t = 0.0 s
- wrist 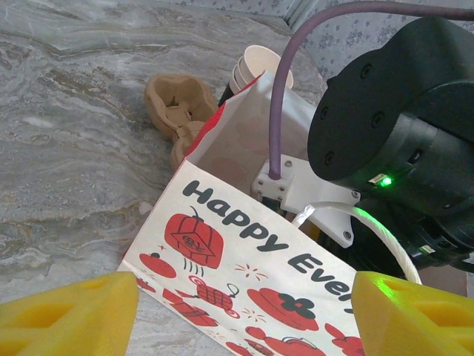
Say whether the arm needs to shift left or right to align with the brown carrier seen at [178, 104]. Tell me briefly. Confirmed: left.
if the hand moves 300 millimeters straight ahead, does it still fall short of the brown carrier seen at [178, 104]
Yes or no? Yes.
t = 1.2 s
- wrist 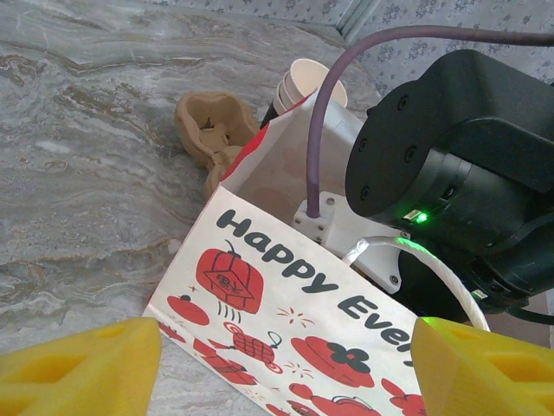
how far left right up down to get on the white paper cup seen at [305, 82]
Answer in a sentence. Shift it 24 millimeters to the right and 31 millimeters up.
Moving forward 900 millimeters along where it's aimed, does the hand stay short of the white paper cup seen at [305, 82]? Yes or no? No.
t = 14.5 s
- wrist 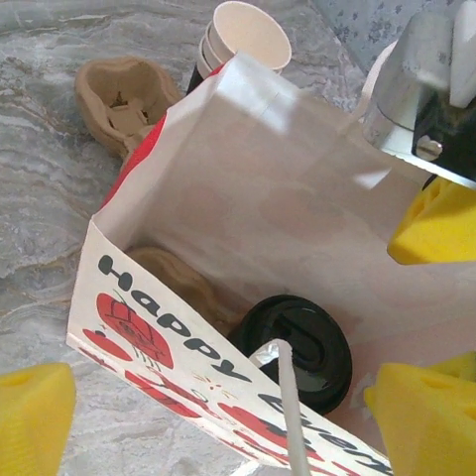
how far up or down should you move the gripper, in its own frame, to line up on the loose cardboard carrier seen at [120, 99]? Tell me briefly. Around 25 millimeters up, I think.
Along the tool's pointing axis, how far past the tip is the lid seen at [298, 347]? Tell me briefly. 143 millimeters or so.
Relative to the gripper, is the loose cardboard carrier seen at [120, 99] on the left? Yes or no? Yes.
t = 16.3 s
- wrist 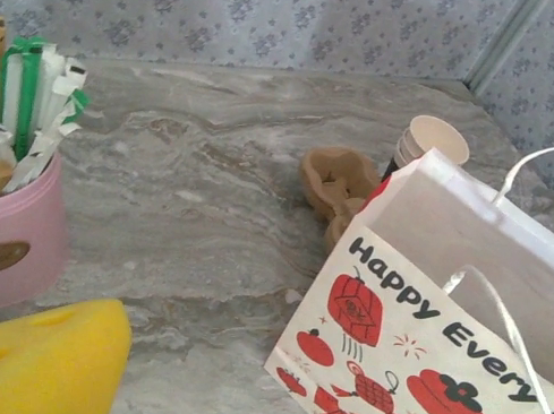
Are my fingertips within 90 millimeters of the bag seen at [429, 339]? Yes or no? No.
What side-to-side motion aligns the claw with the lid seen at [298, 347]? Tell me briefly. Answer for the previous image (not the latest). 53 millimeters to the right, approximately.
